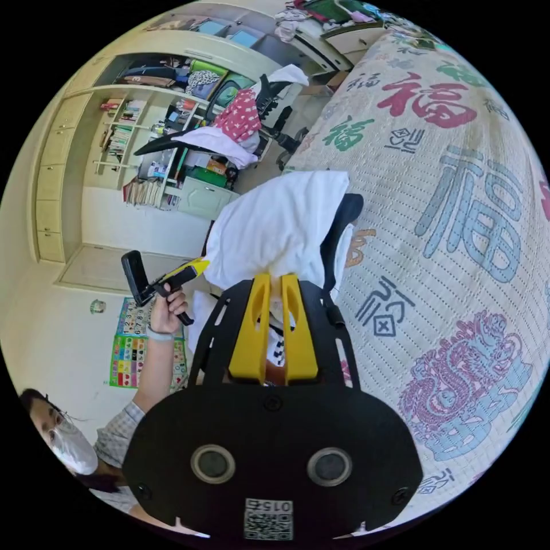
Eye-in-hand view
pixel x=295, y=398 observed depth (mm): 45
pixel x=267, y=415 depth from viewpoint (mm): 41
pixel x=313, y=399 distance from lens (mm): 44
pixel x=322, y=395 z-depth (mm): 45
